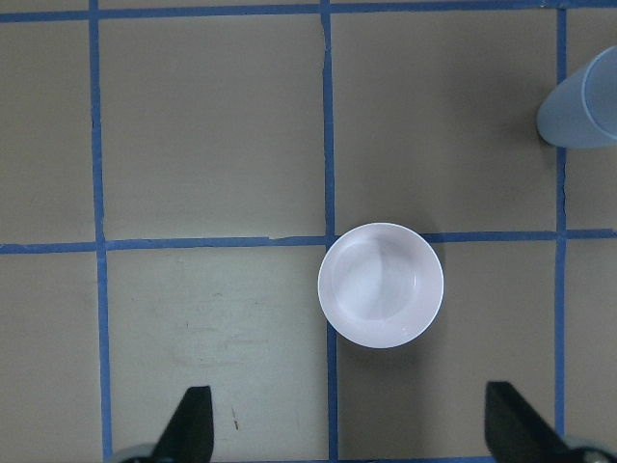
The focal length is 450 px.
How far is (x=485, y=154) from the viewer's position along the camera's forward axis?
0.466 m

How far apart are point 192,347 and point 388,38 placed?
383 mm

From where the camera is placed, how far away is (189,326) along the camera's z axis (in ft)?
1.554

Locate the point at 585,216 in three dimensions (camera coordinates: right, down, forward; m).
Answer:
(0.287, -0.018, 0.467)

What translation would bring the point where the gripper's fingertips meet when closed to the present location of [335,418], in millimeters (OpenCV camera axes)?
(13, 139, 316)

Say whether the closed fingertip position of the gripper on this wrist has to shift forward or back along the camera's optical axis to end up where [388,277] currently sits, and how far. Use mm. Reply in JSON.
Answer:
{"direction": "forward", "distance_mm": 307}

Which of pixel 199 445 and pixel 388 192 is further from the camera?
pixel 388 192

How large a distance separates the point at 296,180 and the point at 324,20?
16.8 centimetres

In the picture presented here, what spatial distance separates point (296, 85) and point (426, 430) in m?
0.389

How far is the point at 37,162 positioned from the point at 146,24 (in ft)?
0.604

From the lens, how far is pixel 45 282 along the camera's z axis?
0.473m

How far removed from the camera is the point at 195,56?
46.4cm

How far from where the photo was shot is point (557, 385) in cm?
47.3

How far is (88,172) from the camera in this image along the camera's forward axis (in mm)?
469

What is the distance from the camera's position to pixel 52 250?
0.472 meters

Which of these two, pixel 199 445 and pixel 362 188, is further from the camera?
pixel 362 188

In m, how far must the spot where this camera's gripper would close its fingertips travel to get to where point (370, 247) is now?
0.311

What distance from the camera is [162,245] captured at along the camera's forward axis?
1.545ft

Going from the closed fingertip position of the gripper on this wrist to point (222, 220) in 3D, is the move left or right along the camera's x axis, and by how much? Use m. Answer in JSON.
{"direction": "left", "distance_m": 0.106}

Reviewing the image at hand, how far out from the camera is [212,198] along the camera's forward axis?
1.540 feet

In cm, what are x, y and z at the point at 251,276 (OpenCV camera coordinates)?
(-6.3, 4.5, 47.2)

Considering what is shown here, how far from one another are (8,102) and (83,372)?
29.5 centimetres

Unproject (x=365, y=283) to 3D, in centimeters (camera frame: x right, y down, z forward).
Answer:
(5.7, 5.2, 46.7)

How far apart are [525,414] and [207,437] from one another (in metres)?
0.094

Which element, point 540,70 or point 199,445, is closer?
point 199,445
